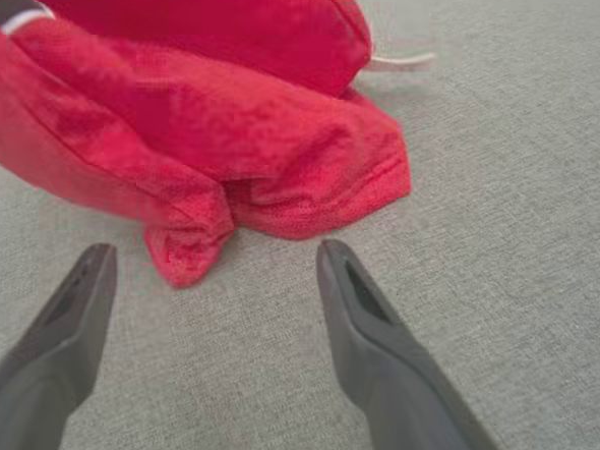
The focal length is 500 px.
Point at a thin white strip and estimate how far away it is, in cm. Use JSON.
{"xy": [27, 15], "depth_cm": 16.3}
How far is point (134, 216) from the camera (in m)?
0.199
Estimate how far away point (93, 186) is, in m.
0.182
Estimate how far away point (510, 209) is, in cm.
19.9
